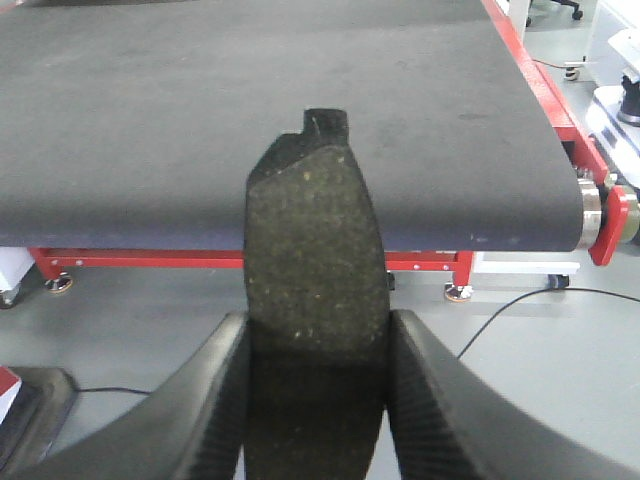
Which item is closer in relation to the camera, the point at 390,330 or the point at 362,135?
the point at 390,330

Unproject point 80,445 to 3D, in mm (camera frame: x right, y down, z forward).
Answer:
(-33, 31, 70)

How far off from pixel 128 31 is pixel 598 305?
1.522 m

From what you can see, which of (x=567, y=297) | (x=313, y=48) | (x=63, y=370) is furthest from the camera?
(x=567, y=297)

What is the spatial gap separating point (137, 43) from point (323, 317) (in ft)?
3.449

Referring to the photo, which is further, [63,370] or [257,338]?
[63,370]

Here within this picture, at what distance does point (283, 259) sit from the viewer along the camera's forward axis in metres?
0.114

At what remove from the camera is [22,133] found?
0.748 m

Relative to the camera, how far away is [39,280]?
5.725 feet

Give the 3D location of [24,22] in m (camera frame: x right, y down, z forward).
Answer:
(-0.717, -0.492, 1.207)

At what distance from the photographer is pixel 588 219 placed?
21.05 inches

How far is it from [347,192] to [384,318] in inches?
1.20

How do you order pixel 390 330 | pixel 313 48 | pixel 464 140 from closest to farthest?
pixel 390 330
pixel 464 140
pixel 313 48

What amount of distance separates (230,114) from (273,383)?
66.0 cm

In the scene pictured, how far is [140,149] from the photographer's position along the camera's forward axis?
67.6 centimetres

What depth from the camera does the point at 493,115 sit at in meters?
0.668

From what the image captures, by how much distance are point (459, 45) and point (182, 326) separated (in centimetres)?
115.2

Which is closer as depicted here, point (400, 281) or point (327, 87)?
point (327, 87)

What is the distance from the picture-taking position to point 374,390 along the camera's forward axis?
0.373 feet

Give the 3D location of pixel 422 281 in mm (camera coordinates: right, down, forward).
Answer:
(348, 194, 1657)

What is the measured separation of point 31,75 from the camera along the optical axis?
923 mm

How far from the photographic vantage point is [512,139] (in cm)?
61.9

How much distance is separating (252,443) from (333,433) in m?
0.019
